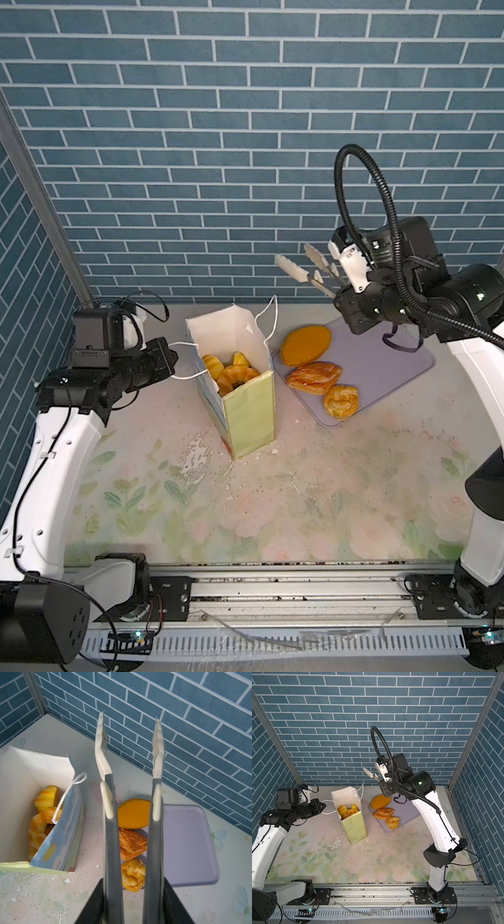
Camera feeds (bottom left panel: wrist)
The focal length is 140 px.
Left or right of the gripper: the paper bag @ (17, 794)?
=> left
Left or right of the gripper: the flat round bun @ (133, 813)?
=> right
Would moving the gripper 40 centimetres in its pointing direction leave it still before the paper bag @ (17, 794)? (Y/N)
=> N.
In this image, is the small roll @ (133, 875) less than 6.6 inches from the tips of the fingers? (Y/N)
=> N.
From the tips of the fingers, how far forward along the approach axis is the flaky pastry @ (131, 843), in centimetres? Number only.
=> 28
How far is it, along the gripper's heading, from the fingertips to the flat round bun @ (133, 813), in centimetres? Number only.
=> 36
